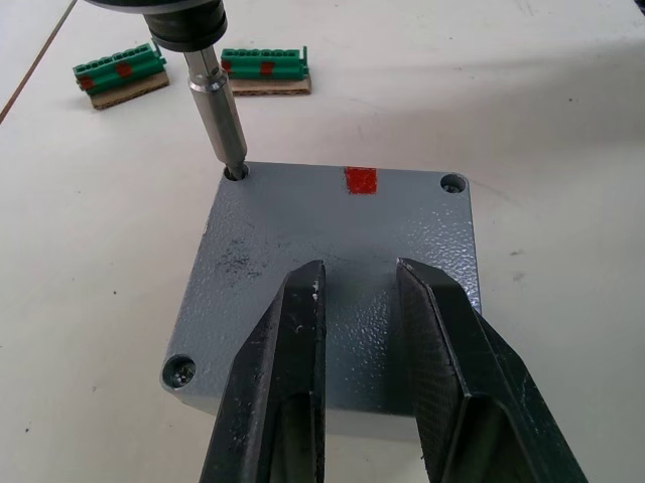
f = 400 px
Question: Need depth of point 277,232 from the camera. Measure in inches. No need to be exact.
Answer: 4 inches

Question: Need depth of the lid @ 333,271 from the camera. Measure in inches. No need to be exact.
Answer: 4 inches

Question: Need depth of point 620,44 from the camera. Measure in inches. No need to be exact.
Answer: 10 inches

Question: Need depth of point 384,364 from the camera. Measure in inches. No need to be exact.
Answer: 4 inches

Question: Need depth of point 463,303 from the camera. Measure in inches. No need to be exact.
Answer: 3 inches

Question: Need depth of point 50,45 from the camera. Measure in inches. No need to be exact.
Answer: 10 inches

